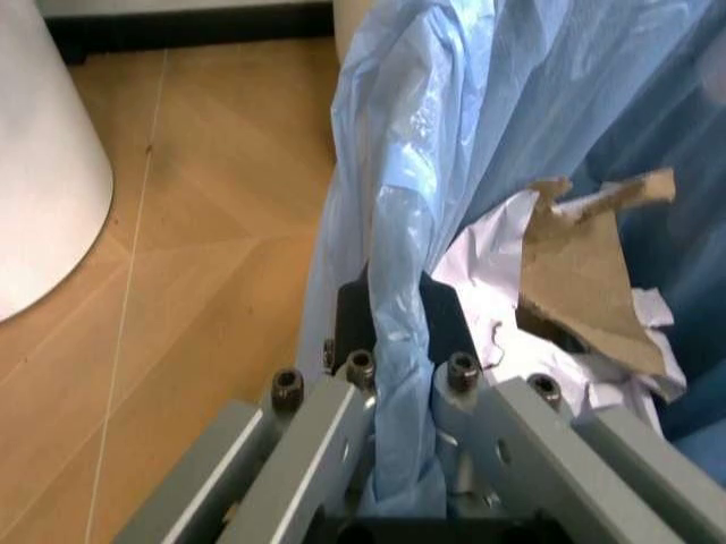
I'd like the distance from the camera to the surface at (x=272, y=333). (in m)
0.539
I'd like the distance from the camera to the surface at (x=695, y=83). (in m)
0.160
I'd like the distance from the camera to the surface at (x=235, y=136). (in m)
0.721
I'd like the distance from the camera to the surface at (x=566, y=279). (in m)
0.203
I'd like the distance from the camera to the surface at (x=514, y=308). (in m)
0.202
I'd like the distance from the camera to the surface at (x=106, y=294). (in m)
0.545
